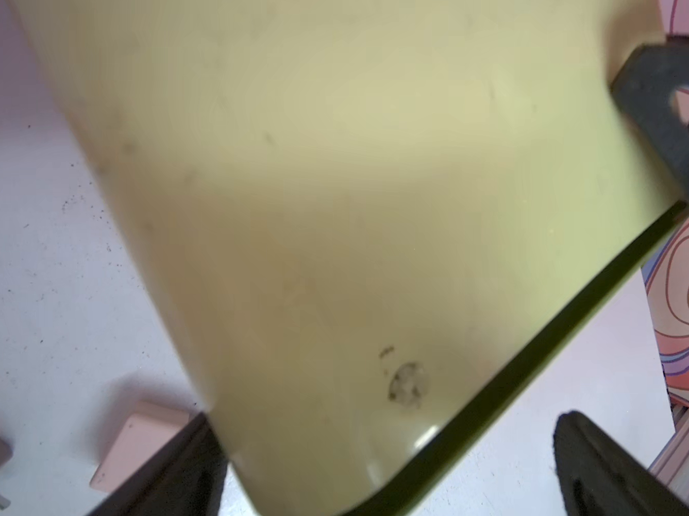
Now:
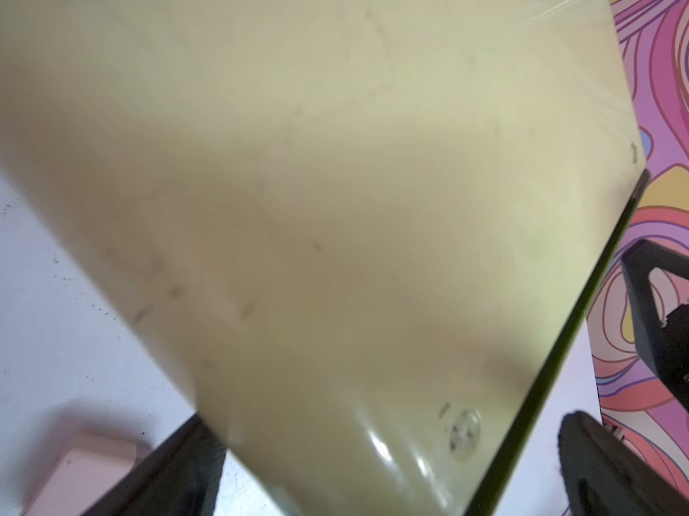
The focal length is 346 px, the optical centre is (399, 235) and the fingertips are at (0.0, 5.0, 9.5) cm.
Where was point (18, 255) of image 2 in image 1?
[77, 245]
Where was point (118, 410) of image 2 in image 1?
[172, 383]
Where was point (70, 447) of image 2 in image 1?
[131, 413]
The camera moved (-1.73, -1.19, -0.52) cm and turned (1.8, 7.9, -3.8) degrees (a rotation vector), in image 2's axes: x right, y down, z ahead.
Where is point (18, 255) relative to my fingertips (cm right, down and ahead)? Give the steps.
Same point in image 1: (77, 245)
Lens distortion: small
Without the rotation = (77, 245) rotated by (-1.8, -7.9, 3.8) degrees = (-26, 232)
Shift in x = -26 - 18 = -44 px
Pixels from centre = -26 - 399 = -425 px
Depth = (focal length * move right - pixels from centre * move ahead) / shift = (346 * (-1.73) - (-425) * (-0.52)) / (-44) = (-598.58 - 221) / (-44) = -819.58 / (-44) = 18.6 cm
Right of the camera = (x - centre x) * depth / focal length = (18 - 399) * 18.6 / 346 = -20.5 cm
Down from the camera = (y - centre y) * depth / focal length = (255 - 235) * 18.6 / 346 = 1.1 cm
From the fingertips = (right, down, depth) - fingertips = (-20.5, 1.1, 18.6) - (0.0, 5.0, 9.5) = (-20.5, -3.9, 9.1) cm
Between the fingers? no
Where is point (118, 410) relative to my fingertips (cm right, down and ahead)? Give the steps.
Same point in image 1: (172, 383)
Lens distortion: small
Without the rotation = (172, 383) rotated by (-1.8, -7.9, 3.8) degrees = (81, 395)
Shift in x = 81 - 118 = -37 px
Pixels from centre = 81 - 399 = -318 px
Depth = (focal length * move right - pixels from centre * move ahead) / shift = (346 * (-1.73) - (-318) * (-0.52)) / (-37) = (-598.58 - 165.36) / (-37) = -763.94 / (-37) = 20.6 cm
Right of the camera ≈ -16.8 cm
Down from the camera ≈ 9.8 cm
From the fingertips = (right, down, depth) - fingertips = (-16.8, 9.8, 20.6) - (0.0, 5.0, 9.5) = (-16.8, 4.8, 11.1) cm
Between the fingers? no
